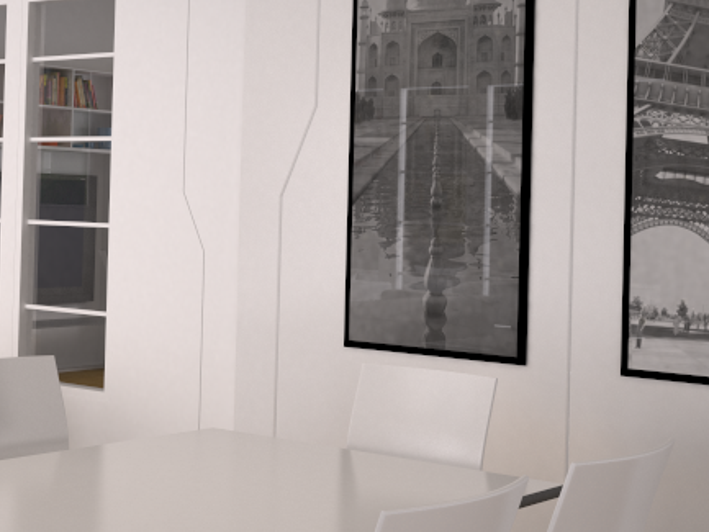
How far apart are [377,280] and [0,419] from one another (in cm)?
172

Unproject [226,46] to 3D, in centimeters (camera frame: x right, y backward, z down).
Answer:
(-55, -619, -94)

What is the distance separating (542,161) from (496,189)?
0.65 feet

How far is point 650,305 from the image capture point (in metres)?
4.90

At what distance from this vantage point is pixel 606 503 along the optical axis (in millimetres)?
3065

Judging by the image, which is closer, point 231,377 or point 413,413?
point 413,413

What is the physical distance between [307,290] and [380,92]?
0.84m

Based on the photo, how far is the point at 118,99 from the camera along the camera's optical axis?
6.57 m

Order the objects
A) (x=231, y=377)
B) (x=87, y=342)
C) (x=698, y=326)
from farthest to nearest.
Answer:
(x=87, y=342) → (x=231, y=377) → (x=698, y=326)

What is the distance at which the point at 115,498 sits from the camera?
3404 mm

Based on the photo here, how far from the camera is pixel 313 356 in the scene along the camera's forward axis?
574 cm

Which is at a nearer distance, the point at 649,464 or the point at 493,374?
the point at 649,464

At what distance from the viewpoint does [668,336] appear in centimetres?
487

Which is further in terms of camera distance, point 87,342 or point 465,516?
point 87,342

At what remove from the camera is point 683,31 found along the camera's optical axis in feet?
15.8

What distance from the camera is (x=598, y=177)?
5017 mm

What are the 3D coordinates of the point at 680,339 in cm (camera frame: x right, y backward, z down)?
(105, -485, 24)

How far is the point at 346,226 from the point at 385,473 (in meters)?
1.90

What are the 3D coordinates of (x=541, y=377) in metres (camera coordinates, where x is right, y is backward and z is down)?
(0.65, -5.16, 0.38)

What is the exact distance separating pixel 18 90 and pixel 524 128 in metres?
2.90

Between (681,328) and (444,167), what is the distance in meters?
1.05

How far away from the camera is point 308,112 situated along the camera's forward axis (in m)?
5.73

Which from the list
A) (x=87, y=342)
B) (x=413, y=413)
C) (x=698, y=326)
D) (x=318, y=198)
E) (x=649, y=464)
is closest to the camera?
(x=649, y=464)
